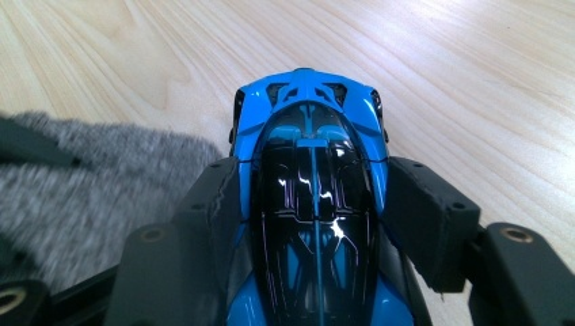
the camera and pixel (530, 116) more than 30 cm apart? Format: JSON
Answer:
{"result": false}
Okay, the car at (308, 169) versus pixel (560, 42): which one's closer to the camera? Format: JSON
Answer:
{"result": "car at (308, 169)"}
In this image, is pixel (468, 22) over 40 cm away from the camera? Format: JSON
Answer:
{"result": false}
